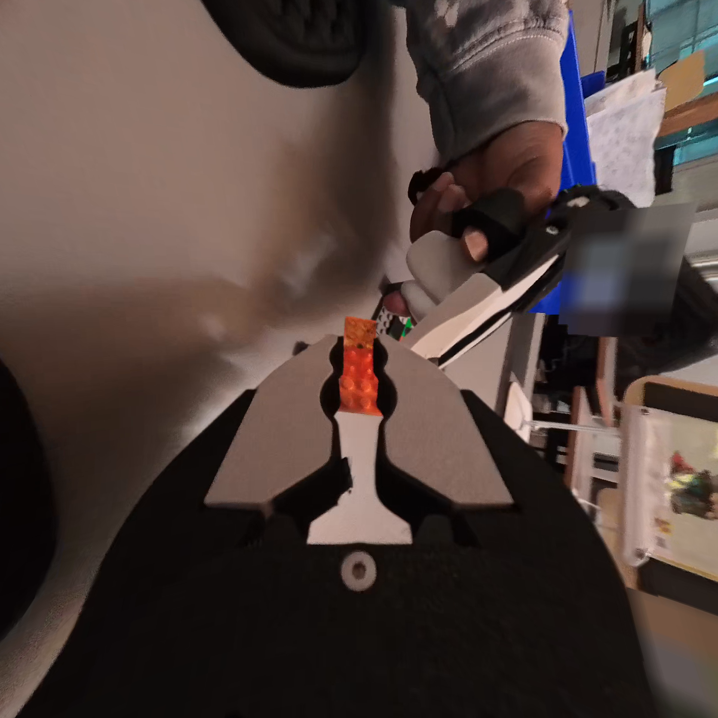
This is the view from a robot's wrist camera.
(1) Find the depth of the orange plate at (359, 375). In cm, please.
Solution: 14.0
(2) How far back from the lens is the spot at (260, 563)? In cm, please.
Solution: 5.0
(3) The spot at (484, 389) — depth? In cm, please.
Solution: 43.3
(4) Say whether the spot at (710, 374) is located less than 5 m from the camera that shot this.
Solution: yes
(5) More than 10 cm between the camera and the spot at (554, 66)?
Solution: yes
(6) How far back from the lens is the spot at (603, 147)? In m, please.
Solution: 0.530
